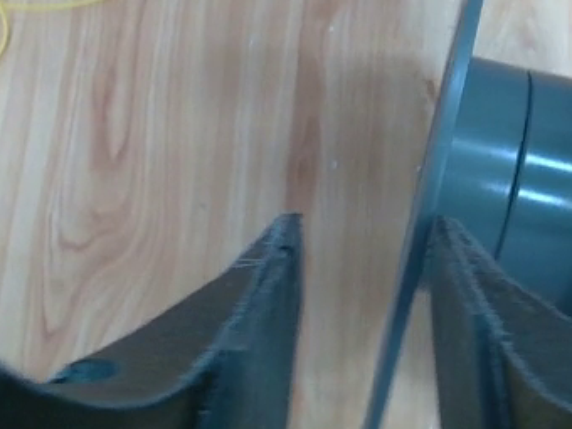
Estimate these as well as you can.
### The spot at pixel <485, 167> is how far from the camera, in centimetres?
About 19.7 centimetres from the camera.

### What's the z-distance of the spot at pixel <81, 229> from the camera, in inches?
About 14.1 inches.

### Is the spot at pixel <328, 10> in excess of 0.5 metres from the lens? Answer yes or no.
No

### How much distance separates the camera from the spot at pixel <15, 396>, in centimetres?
The depth is 3.8 centimetres.

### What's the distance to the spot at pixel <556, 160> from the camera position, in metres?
It's about 0.195 metres away.

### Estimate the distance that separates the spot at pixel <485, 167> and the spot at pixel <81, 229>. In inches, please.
It's about 8.7 inches.

